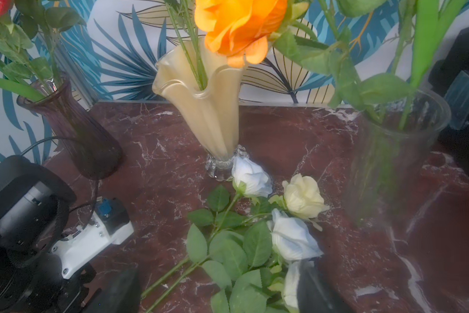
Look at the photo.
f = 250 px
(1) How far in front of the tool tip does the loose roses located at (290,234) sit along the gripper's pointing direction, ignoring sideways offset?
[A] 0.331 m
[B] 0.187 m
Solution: [B]
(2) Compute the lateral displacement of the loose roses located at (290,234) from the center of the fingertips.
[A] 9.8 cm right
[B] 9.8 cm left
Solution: [A]
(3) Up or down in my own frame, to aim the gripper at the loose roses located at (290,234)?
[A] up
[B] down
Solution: [B]
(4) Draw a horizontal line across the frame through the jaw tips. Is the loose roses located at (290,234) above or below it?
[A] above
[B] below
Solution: [A]
